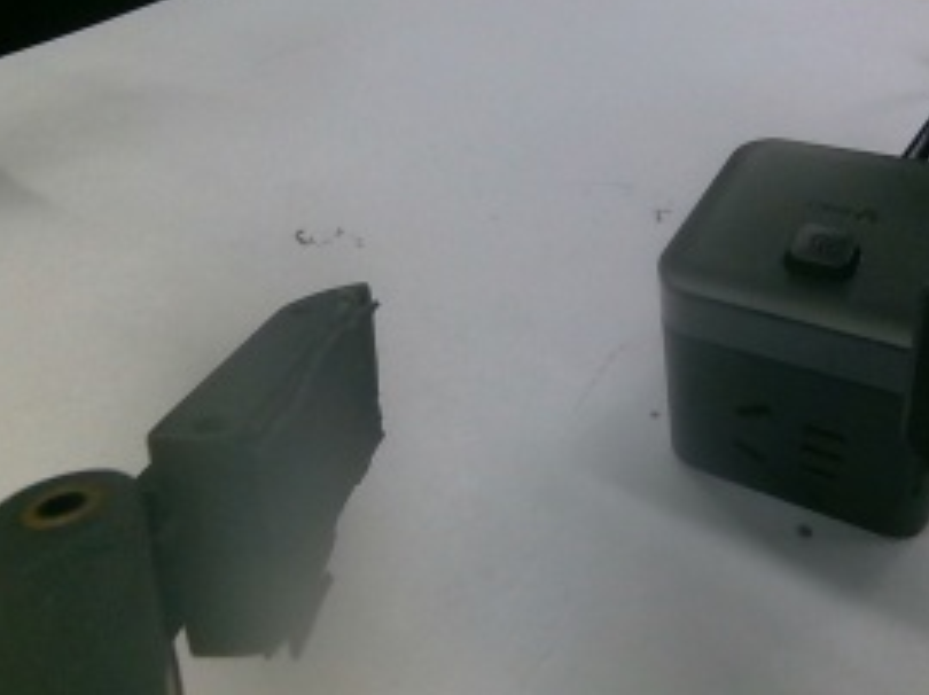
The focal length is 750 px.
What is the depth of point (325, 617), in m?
0.16
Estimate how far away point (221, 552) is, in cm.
6.6
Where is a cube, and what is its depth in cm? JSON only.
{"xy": [837, 325], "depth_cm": 12.9}
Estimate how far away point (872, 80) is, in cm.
30.4
